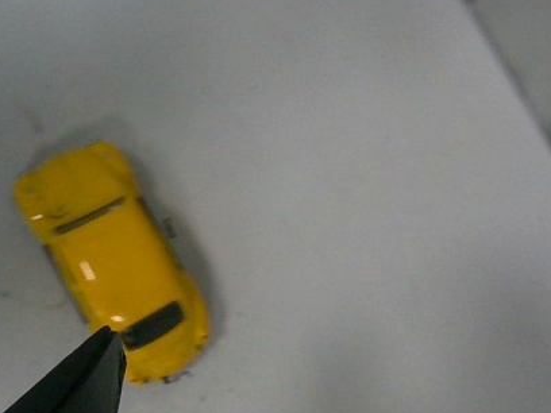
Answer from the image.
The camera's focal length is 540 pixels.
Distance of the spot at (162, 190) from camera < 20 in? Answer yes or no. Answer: Yes.
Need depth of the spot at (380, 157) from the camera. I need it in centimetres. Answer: 30.2
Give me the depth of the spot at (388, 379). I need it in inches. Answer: 10.5
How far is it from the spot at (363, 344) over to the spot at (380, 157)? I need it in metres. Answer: 0.104
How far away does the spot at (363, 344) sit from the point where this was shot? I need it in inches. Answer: 10.5
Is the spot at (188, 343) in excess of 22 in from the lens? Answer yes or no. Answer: No.
